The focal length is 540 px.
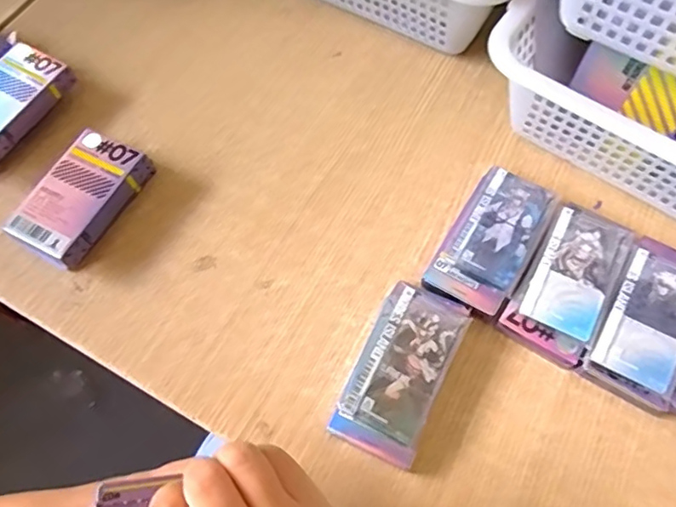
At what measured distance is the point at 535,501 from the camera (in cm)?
36.6

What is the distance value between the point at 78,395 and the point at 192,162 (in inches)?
34.01

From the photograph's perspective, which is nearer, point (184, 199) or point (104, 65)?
point (184, 199)

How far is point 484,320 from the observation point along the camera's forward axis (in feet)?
1.355

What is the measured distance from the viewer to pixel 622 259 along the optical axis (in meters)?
0.409

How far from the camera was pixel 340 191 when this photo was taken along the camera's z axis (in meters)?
0.476

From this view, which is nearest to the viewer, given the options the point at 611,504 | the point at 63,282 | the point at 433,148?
the point at 611,504

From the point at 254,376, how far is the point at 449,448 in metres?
0.151

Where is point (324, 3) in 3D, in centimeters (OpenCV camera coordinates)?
(-1.4, -26.4, 56.8)

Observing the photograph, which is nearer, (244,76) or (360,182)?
(360,182)

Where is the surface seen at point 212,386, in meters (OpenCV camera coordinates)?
(-0.094, 0.100, 0.405)

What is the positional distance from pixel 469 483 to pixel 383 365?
0.101 meters

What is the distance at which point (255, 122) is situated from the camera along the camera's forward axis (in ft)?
1.688

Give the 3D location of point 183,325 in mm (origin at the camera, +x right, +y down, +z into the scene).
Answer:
(-123, 57, 427)

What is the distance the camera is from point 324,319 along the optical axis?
426 mm

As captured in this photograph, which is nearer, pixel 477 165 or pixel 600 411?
pixel 600 411

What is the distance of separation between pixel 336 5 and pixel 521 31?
21.2 centimetres

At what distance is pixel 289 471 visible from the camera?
256mm

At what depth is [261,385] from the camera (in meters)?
0.405

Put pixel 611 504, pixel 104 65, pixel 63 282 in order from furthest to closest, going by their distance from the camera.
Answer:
pixel 104 65
pixel 63 282
pixel 611 504

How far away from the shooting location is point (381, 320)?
392 millimetres

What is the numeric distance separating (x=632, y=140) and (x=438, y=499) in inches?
11.69

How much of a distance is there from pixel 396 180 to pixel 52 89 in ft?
1.068
